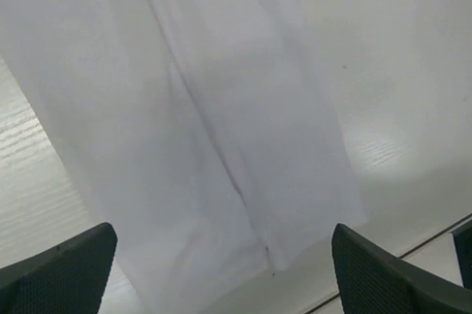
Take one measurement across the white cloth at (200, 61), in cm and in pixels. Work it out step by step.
True size ≈ 21.2 cm
Opposite edges: (55, 144), (297, 7)
Apparent size = √((297 - 55)² + (144 - 7)²) = 278 px
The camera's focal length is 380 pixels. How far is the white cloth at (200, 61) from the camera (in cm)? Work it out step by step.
Distance from the camera = focal length × true size / apparent size = 380 × 21.2 / 278 = 29.0 cm
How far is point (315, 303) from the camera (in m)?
0.355
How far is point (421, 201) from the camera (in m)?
0.373
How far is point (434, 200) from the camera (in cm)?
37.8
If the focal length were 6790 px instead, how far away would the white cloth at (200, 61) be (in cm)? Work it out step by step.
Distance from the camera = focal length × true size / apparent size = 6790 × 21.2 / 278 = 517.8 cm
